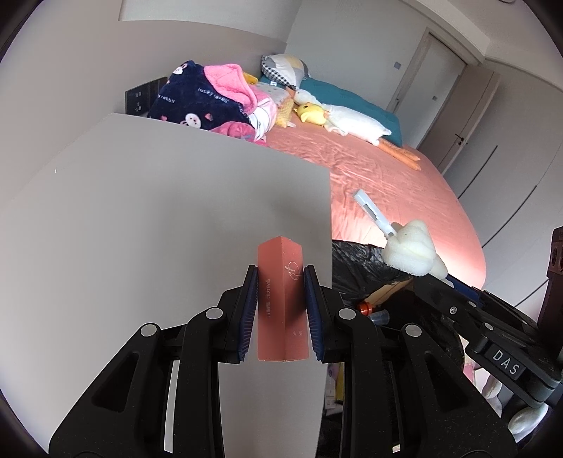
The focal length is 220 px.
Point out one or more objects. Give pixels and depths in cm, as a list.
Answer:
- salmon-pink box (281,299): 9.8 cm
- grey tabletop (158,218): 20.7 cm

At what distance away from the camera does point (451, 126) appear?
1.987 meters

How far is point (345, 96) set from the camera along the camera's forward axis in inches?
60.54

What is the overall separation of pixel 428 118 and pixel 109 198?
4.705 m

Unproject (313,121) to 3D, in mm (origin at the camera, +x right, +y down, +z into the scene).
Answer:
(198, -669, 1284)

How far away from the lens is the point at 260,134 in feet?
2.380

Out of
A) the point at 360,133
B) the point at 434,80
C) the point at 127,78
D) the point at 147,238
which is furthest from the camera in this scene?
the point at 434,80

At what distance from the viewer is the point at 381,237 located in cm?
85.0

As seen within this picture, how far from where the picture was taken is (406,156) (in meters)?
1.408

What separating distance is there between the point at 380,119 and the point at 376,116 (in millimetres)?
47

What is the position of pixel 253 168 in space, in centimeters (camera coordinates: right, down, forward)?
(-4.3, -8.1, 30.9)

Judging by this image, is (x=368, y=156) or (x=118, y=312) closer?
(x=118, y=312)

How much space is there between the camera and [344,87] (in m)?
2.323

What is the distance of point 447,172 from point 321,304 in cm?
304.9

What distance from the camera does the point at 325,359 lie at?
66 millimetres

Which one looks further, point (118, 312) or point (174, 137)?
point (174, 137)

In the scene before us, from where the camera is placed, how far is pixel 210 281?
18.3cm

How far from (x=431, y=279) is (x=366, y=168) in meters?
1.120
